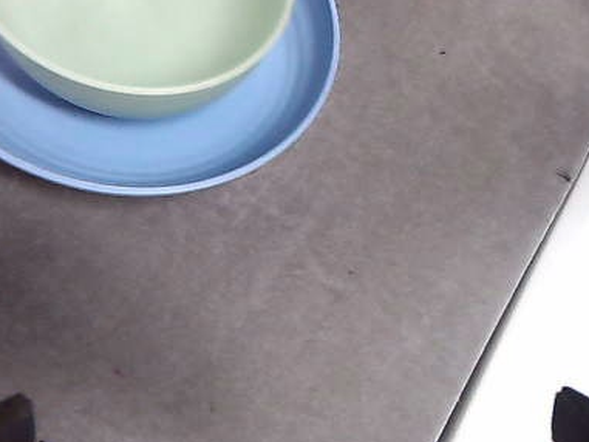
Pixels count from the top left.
Would you say the plate @ 161,135 sits under 10 inches away from the camera? Yes or no?
Answer: no
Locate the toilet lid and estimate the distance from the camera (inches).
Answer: no toilet lid in view
